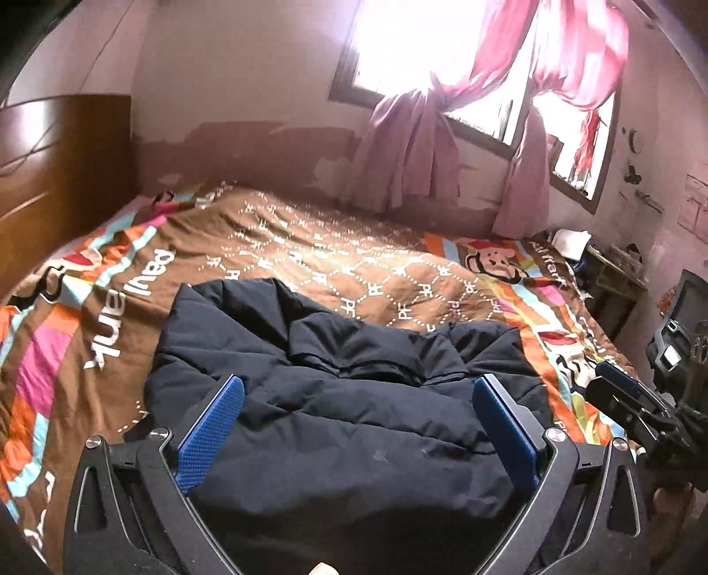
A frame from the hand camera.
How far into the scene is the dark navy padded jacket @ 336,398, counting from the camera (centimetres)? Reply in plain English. The dark navy padded jacket @ 336,398 sits 23.4 cm from the camera.
